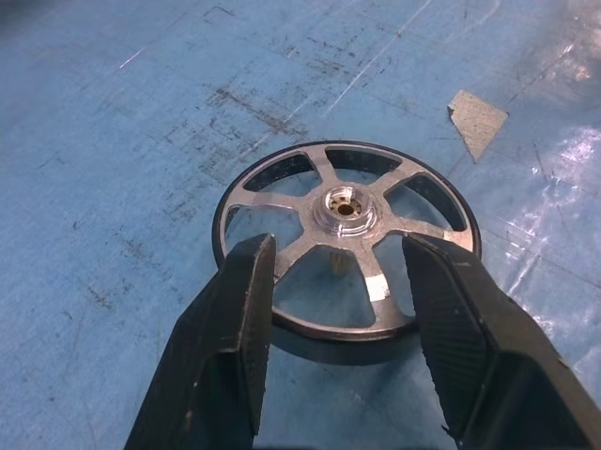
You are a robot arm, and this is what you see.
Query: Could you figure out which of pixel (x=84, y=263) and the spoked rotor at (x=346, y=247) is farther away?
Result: pixel (x=84, y=263)
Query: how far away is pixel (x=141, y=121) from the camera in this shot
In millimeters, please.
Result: roughly 186 millimeters
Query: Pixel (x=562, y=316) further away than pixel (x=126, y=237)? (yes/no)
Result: no
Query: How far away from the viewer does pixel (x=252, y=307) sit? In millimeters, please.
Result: roughly 72 millimeters
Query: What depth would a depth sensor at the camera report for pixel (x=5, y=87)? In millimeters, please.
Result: roughly 212 millimeters
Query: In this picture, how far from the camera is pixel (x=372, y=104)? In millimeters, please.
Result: roughly 172 millimeters
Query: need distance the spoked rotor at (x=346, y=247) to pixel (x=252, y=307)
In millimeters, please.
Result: roughly 55 millimeters
